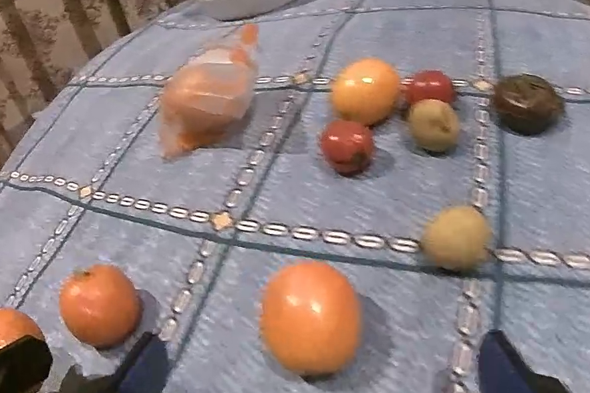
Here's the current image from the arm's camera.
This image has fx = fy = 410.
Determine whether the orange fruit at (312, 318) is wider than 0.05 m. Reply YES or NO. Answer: NO
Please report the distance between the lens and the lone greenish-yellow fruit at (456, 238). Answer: 15 cm
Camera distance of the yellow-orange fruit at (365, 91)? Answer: 22 cm
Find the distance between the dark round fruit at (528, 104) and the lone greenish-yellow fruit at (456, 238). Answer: 10 cm
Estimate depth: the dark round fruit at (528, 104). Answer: 20 cm
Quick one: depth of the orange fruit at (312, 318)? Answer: 13 cm
